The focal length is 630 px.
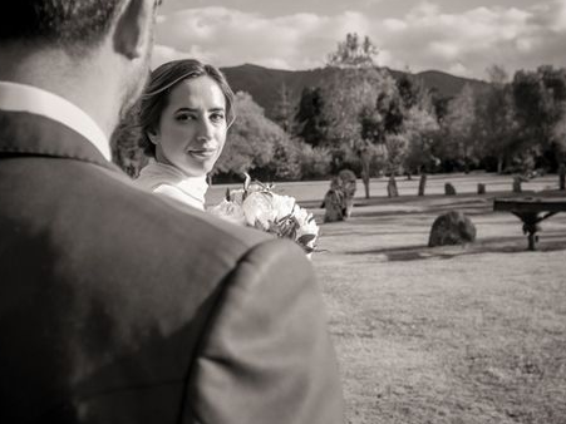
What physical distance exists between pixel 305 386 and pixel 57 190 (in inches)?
21.5

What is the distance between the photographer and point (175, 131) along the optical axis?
3928 millimetres

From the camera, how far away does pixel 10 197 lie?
3.58 ft

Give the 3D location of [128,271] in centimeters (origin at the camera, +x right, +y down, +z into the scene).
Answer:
(-25, 10, 102)

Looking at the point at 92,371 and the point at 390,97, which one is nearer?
the point at 92,371

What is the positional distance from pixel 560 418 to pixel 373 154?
4263cm

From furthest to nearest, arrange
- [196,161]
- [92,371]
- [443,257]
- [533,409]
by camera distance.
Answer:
1. [443,257]
2. [533,409]
3. [196,161]
4. [92,371]

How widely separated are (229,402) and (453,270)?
13.8 m

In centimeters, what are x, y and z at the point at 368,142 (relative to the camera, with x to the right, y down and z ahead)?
(637, -520, 4713)

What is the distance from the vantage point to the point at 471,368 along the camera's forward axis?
288 inches

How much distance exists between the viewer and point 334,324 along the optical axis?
32.7ft

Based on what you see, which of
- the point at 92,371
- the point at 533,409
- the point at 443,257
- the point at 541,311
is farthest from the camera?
the point at 443,257

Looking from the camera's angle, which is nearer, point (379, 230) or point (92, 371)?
point (92, 371)

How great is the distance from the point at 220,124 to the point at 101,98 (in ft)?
9.28

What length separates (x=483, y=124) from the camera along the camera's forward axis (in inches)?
2254

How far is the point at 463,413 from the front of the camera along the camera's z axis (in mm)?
6033

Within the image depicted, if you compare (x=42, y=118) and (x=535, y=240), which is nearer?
(x=42, y=118)

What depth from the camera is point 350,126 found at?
4598 cm

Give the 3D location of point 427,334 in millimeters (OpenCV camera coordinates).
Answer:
(2055, 1742, 8968)

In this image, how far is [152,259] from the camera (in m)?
1.03

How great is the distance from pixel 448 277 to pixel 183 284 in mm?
12789

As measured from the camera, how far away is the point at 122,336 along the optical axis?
99cm

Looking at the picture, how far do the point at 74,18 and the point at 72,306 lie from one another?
542 millimetres
